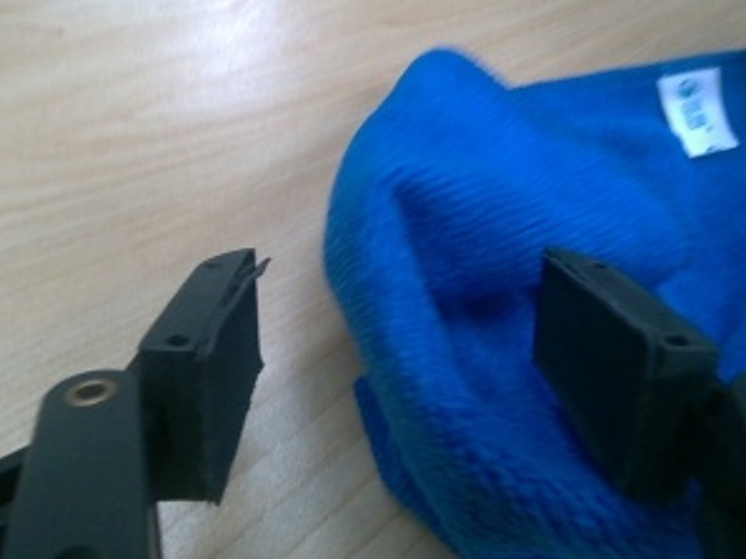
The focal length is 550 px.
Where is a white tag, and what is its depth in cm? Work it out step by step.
Location: (689, 88)
Endpoints: (668, 120), (722, 106)
Apparent size = sqrt((722 - 668)^2 + (120 - 106)^2) = 56 px
True size: about 2.2 cm
Distance = focal length * true size / apparent size = 550 * 2.2 / 56 = 21.6 cm
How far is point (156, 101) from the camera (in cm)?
18.2
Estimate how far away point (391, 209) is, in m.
0.103
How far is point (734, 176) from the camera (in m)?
0.194
